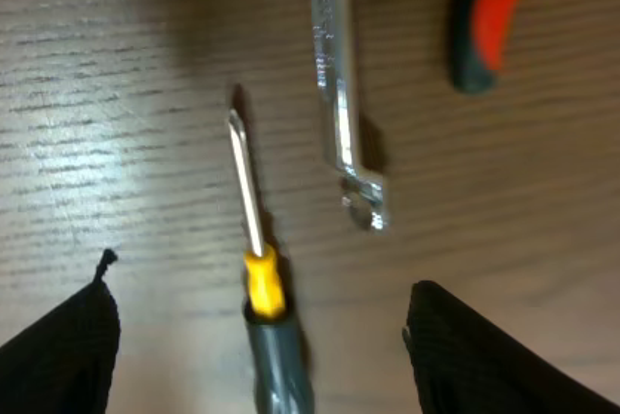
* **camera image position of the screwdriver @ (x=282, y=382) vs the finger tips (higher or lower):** Lower
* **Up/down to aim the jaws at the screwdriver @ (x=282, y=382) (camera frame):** Down
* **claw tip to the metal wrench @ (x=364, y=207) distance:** 7 cm
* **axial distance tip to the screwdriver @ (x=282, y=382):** 5 cm
